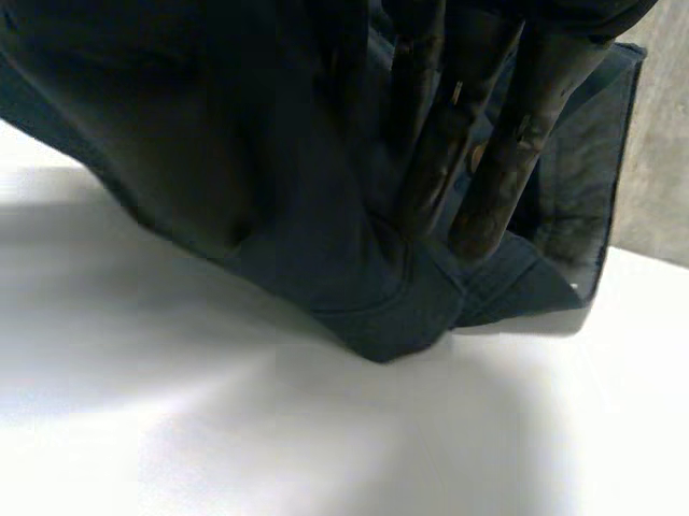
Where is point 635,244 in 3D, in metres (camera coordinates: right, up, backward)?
(0.317, 0.011, -0.452)

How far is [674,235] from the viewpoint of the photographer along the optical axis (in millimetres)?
429

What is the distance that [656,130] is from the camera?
16.86 inches

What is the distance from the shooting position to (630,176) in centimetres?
44.9

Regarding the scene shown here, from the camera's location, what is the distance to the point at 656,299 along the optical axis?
0.949 feet

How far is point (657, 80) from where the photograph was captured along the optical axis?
0.422 metres

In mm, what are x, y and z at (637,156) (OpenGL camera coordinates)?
(312, 103, -441)

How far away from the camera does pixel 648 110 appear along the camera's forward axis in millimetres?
431

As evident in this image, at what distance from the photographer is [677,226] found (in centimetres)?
42.6

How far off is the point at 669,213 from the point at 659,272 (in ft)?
0.301

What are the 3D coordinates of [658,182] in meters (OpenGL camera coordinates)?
(0.327, 0.075, -0.432)

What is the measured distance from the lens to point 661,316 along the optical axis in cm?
25.7

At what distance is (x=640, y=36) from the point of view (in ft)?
1.401
